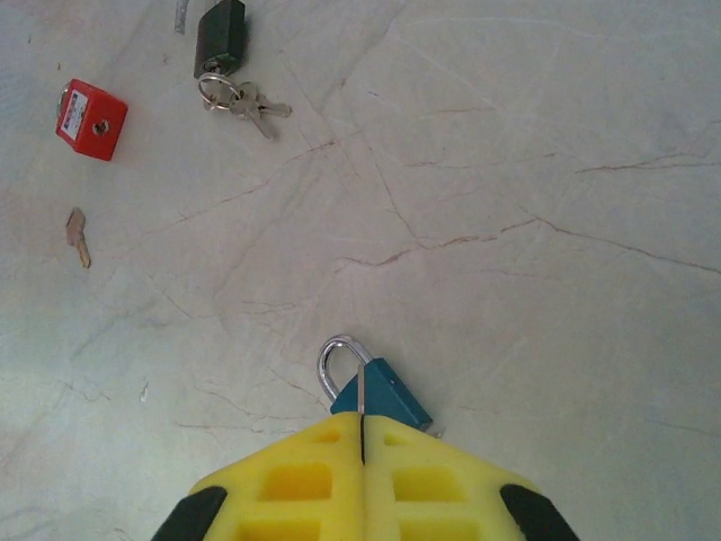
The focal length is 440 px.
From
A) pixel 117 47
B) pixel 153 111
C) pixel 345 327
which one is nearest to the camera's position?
pixel 345 327

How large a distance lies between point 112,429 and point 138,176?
14.3 centimetres

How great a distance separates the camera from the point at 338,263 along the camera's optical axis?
0.158 metres

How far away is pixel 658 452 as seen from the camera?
0.317 feet

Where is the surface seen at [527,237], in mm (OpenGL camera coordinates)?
(47, 9, -119)

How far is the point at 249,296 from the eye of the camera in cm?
18.5

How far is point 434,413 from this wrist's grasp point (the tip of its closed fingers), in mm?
43

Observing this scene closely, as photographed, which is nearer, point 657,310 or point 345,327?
point 657,310

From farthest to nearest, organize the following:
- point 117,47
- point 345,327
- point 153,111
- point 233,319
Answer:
point 117,47, point 153,111, point 233,319, point 345,327

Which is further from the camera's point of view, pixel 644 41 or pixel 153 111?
pixel 153 111

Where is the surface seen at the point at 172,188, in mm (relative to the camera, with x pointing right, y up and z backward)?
(-96, 44, -232)

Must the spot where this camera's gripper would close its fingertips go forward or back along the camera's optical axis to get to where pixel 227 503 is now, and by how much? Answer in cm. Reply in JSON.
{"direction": "back", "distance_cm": 3.3}

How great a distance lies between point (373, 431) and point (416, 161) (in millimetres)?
91

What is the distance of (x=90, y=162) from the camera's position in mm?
301

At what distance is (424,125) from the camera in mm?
143

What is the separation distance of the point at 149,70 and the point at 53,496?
0.886ft

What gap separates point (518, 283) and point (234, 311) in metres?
0.119

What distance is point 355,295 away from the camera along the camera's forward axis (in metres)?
0.152

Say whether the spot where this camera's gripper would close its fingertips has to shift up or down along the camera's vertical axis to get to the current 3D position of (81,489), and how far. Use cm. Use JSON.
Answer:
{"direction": "down", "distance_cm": 9.1}

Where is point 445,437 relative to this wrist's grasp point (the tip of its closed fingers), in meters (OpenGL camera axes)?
(0.024, -0.012, -0.034)

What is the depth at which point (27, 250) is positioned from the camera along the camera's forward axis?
0.357 meters

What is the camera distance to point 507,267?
0.122 m

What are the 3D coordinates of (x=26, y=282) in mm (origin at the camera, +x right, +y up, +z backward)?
(-263, -8, -351)

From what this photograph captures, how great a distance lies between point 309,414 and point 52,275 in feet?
0.869

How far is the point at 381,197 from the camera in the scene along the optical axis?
150 mm

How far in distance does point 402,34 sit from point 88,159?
0.252 meters

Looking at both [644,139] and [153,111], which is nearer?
[644,139]
